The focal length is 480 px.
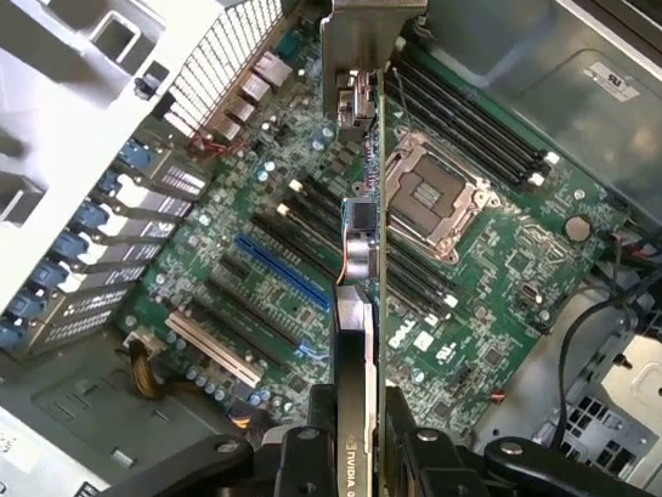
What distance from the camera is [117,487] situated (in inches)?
3.53

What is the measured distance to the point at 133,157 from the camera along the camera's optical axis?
0.256 m

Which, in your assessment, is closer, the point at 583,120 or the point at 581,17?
the point at 581,17

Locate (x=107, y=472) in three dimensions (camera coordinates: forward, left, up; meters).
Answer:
(0.242, 0.115, -0.115)

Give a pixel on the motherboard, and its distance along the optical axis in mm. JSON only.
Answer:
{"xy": [492, 322], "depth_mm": 385}

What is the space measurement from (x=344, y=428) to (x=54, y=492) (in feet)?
0.591

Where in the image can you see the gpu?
(361, 261)

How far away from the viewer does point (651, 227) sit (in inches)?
15.13

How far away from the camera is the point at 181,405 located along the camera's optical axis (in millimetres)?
355

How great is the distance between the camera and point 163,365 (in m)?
0.375

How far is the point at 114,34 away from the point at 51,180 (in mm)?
129

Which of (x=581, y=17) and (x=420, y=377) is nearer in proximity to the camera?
(x=581, y=17)

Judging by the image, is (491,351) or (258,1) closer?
(258,1)

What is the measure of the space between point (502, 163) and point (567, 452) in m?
0.232

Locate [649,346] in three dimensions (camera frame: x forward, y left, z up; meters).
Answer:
(0.305, -0.202, -0.063)

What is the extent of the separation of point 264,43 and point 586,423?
0.380 m

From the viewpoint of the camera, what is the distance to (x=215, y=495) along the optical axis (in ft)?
0.324

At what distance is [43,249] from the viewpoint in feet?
0.746

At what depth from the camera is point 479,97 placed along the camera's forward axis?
0.382 meters
